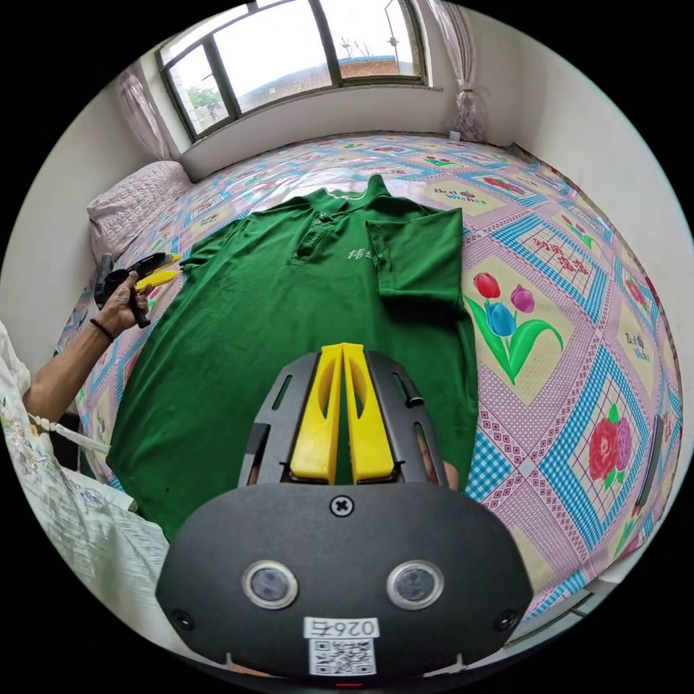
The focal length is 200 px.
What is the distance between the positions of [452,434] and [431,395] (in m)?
0.048

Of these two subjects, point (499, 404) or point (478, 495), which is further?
point (499, 404)

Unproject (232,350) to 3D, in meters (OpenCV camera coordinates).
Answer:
(-0.179, -0.002, 0.284)

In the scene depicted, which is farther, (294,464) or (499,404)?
(499,404)

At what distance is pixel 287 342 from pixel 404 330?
0.158m

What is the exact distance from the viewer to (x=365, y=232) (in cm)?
34.9

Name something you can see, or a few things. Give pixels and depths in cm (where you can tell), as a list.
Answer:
- pale pillow (134,202)
- green collared t-shirt (289,303): 30.3 cm
- wide window (289,50)
- patchwork sheet (549,340)

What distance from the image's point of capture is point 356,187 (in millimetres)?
475

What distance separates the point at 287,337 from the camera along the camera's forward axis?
0.278 metres

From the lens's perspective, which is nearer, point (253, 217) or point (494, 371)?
point (494, 371)

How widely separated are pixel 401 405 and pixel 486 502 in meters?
0.202

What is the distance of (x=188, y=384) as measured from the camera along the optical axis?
10.79 inches

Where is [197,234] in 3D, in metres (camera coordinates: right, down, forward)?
(-0.548, -0.426, 0.543)

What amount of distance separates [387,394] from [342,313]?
209 millimetres

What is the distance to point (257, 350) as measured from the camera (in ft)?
0.907

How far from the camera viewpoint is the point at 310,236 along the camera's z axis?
0.343m

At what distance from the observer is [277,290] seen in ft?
1.050

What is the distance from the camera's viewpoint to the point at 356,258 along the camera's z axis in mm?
324
